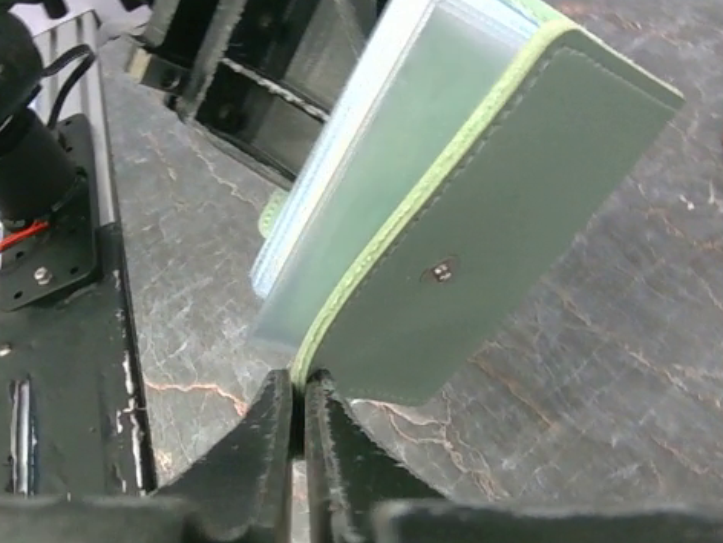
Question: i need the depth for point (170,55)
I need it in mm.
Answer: 203 mm.

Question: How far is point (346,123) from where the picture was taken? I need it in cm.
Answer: 17.0 cm.

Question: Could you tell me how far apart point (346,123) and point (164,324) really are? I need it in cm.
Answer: 23.4 cm.

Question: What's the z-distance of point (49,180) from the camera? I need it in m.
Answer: 0.433 m.

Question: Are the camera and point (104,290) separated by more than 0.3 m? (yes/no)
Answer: Yes.

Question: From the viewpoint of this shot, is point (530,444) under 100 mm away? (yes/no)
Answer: No.

